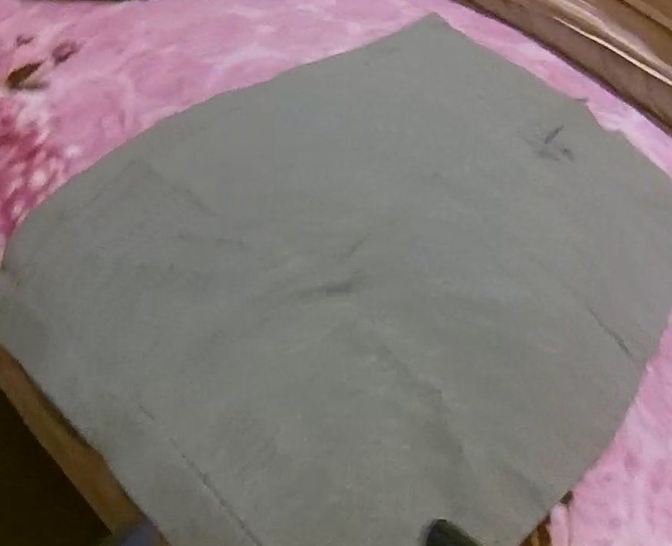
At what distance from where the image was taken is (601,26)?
0.75m

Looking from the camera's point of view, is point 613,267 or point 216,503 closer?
point 216,503

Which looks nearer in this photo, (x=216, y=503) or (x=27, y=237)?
(x=216, y=503)

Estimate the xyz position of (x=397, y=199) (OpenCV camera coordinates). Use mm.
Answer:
(54, -65, 501)

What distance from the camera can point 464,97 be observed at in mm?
654

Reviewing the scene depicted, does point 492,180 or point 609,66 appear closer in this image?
point 492,180

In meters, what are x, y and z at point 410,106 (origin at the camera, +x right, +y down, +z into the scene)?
(0.082, -0.184, 0.610)

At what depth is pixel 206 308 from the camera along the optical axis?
1.299 feet

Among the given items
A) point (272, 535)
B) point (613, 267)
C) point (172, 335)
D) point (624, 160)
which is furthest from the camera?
point (624, 160)

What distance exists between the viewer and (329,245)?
0.45 m

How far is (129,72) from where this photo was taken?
57.3 centimetres

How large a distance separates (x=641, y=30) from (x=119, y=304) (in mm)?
790

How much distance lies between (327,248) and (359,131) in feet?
0.55

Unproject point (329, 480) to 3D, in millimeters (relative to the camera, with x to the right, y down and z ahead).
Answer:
(-3, 126, 335)

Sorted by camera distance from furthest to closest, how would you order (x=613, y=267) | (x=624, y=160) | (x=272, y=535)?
(x=624, y=160), (x=613, y=267), (x=272, y=535)

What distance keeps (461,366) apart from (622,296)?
0.697ft

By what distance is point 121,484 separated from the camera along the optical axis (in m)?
0.31

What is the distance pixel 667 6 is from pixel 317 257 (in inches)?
26.04

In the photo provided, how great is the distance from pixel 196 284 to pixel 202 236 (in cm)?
4.6

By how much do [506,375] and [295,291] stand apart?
16.7 centimetres

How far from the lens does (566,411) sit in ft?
1.32

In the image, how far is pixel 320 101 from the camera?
0.58 meters

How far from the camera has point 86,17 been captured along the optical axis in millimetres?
639
